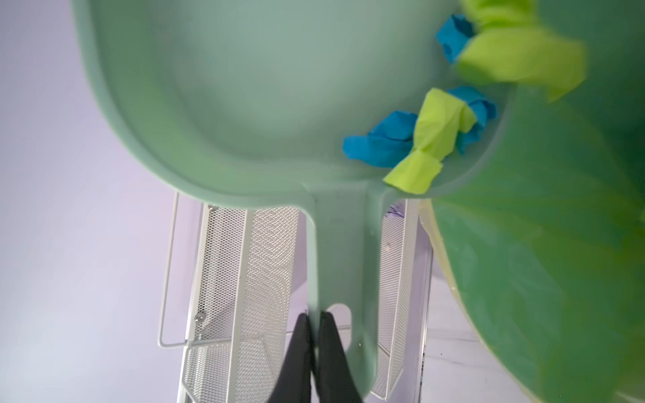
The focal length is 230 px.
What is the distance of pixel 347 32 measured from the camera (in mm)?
82

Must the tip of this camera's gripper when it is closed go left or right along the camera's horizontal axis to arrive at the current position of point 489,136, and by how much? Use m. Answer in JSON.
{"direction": "right", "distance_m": 0.066}

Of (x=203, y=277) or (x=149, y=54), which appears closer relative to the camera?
(x=149, y=54)

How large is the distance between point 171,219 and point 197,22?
29.4cm

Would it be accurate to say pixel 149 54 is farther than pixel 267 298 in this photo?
No

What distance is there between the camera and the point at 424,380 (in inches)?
16.46

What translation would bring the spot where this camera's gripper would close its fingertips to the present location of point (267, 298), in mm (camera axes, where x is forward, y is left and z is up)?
(121, 46, -38)

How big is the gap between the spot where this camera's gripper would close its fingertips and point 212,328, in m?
0.282

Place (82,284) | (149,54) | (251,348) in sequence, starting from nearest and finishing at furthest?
(149,54)
(251,348)
(82,284)

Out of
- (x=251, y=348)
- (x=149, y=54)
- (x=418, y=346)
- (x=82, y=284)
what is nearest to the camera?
(x=149, y=54)

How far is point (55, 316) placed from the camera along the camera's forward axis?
0.885 feet

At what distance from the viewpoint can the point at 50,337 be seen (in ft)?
0.879

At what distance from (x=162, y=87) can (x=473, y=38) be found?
10.8 centimetres

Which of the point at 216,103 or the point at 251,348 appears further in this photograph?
the point at 251,348

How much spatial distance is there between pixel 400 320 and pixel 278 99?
0.873 feet

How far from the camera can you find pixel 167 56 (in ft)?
0.224

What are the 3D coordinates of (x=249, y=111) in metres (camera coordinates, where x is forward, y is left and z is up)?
(0.081, 0.024, 0.029)

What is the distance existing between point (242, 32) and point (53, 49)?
0.361 metres

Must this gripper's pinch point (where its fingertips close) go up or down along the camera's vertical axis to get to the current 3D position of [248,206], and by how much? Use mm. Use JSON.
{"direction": "up", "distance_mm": 49}

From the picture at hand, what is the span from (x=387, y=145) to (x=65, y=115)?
38.0cm

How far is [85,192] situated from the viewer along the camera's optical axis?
0.278 m

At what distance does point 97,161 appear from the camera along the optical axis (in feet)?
0.924

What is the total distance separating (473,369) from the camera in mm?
344

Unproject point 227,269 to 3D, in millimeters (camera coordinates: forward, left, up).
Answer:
(316, 124, -92)

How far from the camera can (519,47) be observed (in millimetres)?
75

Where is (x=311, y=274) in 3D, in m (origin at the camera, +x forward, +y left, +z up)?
(0.086, 0.002, -0.027)

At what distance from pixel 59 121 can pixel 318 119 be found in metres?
0.357
